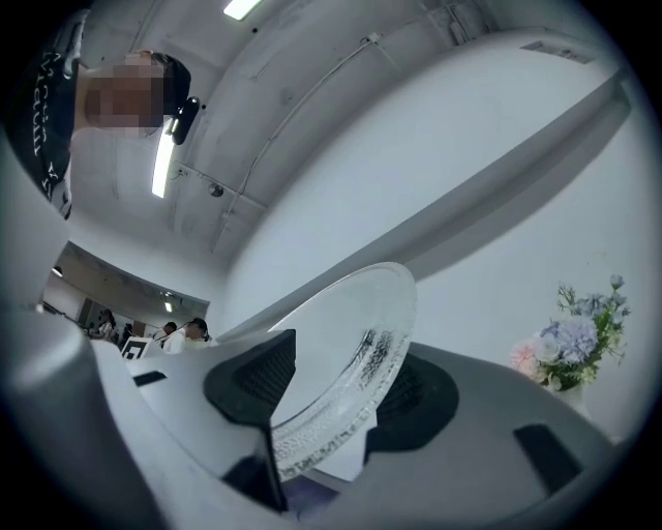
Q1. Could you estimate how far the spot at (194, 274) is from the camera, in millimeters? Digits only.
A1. 2411

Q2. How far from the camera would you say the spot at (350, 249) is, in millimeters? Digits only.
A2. 659

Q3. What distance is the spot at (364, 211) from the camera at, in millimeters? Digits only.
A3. 680

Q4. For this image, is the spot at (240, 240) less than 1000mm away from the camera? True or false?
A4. False.

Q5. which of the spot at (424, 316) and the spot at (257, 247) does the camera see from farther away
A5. spot at (257, 247)

